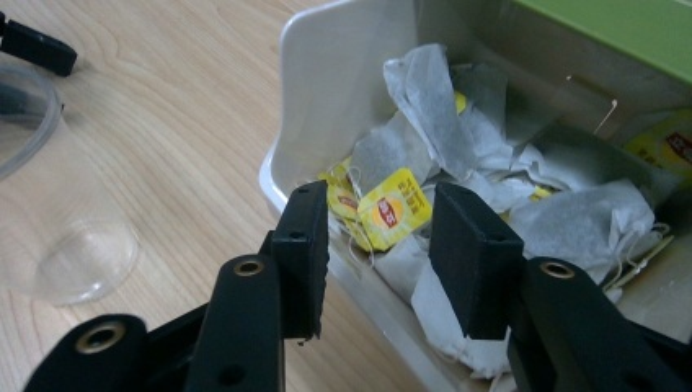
### What would you say the width of the yellow tea bag tag at column 395, row 208 is?
3.0 cm

### Please tell me the depth of the yellow tea bag tag at column 395, row 208 as seen from the camera.
15.6 cm from the camera.

